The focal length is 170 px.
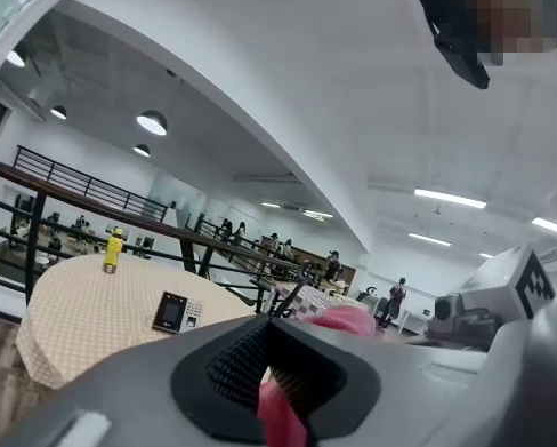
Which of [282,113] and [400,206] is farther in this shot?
[400,206]

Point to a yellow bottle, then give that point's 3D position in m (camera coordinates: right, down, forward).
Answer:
(113,253), at (-0.694, 0.115, 0.543)

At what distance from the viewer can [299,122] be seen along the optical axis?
2012mm

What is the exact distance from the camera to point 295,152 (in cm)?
199.1

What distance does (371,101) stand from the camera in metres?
2.265

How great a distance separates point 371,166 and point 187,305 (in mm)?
4403

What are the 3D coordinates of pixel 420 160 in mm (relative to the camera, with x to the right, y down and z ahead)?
(2861, -1296, 2887)

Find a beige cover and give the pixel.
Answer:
(97, 321)

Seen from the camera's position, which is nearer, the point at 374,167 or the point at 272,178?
the point at 374,167

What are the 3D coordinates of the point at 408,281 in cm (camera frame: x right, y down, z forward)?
(455.4, 195.4, 509.7)

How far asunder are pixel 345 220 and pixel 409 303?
434.6 centimetres

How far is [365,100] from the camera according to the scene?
2295mm

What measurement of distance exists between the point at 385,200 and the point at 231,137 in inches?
183.99

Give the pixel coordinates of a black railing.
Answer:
(74, 189)

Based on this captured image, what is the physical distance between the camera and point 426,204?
3892 millimetres

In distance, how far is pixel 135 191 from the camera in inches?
184.90

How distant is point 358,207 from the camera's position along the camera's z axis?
411.6 centimetres

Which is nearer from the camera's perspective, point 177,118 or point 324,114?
point 324,114

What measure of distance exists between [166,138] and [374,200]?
6746 millimetres

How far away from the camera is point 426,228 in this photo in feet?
16.330
